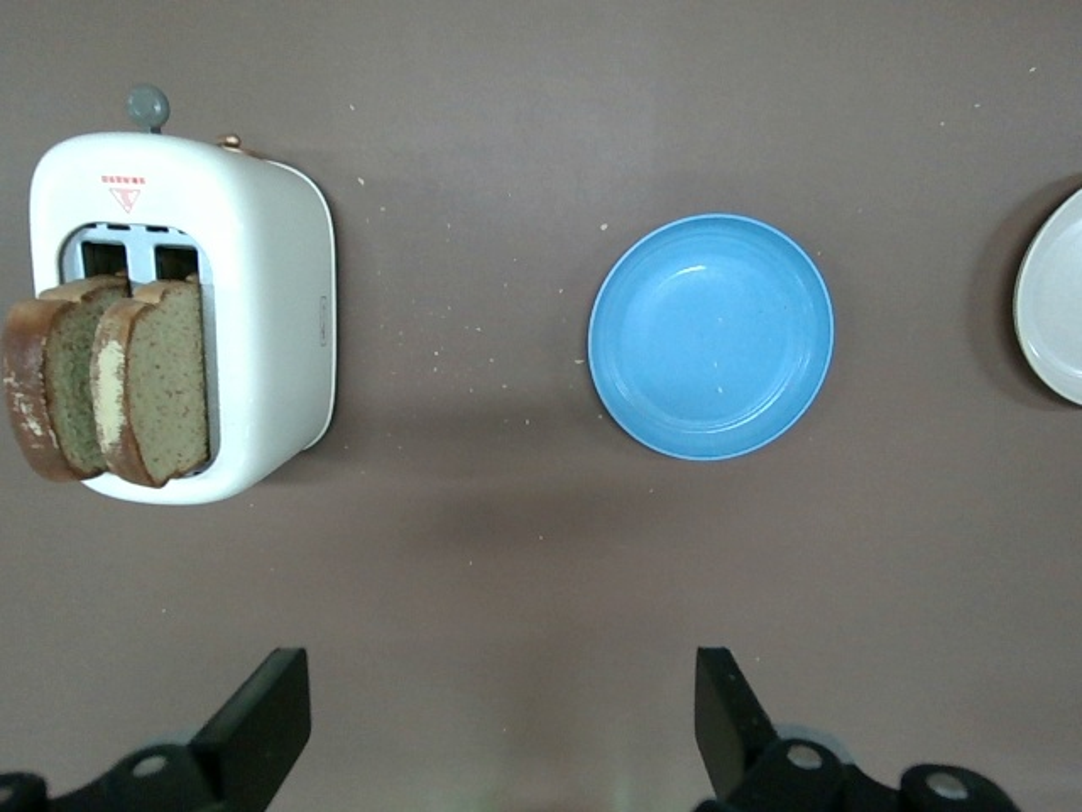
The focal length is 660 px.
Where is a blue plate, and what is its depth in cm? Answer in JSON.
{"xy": [712, 322], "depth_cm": 53.9}
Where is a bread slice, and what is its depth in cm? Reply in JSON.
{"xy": [46, 329], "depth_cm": 31.7}
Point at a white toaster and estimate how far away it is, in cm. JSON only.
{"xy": [153, 207], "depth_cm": 36.5}
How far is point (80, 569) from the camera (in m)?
0.589
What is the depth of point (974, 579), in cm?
60.0
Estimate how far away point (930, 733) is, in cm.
63.9
